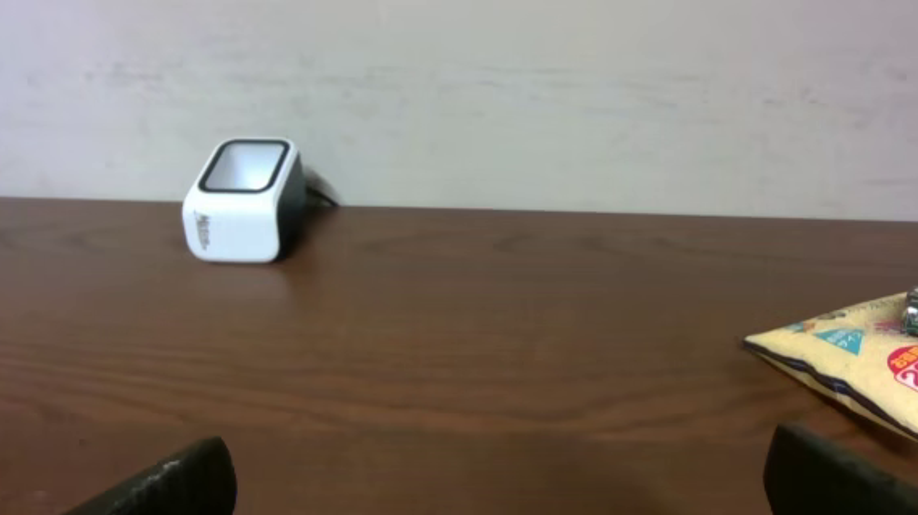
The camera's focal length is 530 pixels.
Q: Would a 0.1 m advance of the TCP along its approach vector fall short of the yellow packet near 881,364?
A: Yes
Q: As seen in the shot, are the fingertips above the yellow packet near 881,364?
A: No
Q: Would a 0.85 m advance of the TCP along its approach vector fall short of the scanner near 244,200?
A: No
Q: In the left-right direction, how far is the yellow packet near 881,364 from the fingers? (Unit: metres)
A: Right 0.24 m
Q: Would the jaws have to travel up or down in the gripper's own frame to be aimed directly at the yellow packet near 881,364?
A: Down
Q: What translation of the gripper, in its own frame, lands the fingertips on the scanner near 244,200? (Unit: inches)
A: Left 9 in, down 2 in, forward 15 in
